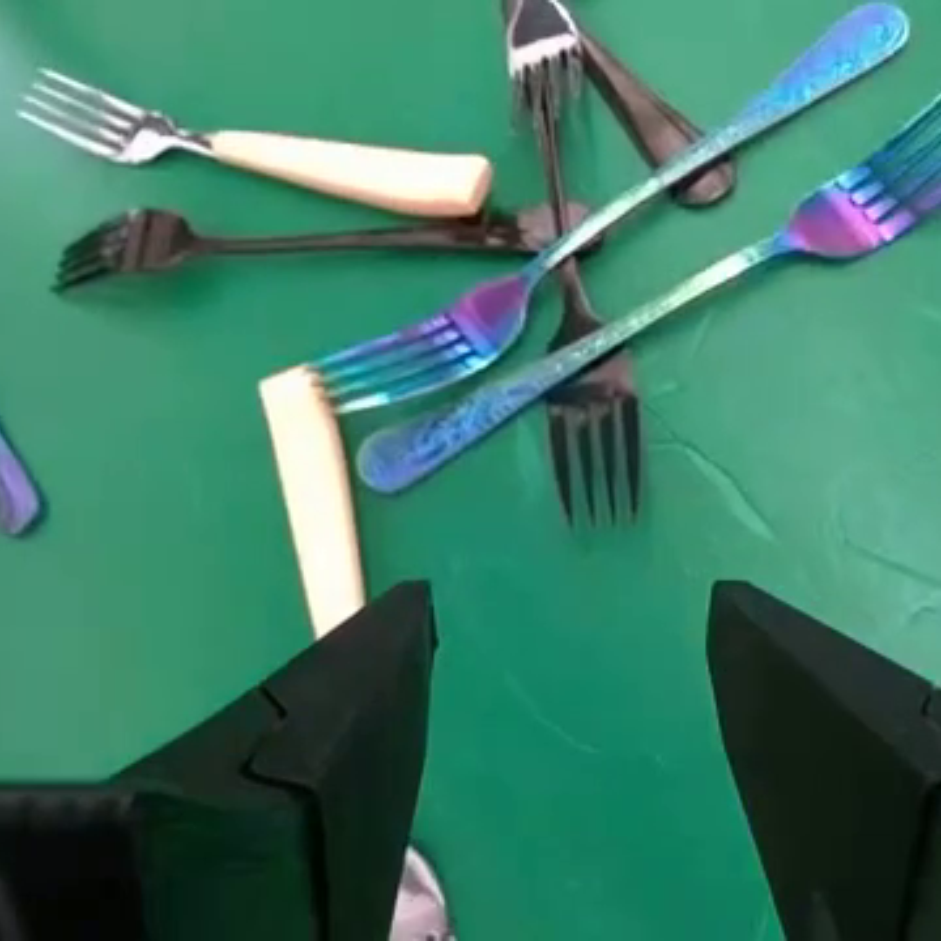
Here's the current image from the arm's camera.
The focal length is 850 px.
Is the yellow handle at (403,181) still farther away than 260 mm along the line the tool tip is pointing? No
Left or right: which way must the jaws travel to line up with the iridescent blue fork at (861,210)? Right
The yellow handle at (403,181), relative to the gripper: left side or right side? Left
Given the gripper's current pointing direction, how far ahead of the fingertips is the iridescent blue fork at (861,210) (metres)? 0.146 m
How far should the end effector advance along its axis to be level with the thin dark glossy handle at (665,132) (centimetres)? 18.5 cm
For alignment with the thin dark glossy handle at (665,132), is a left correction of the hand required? No
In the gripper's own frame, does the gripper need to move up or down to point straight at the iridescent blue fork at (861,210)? Up
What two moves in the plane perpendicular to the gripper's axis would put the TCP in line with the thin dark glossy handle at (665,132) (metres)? Right 0.043 m, then up 0.064 m
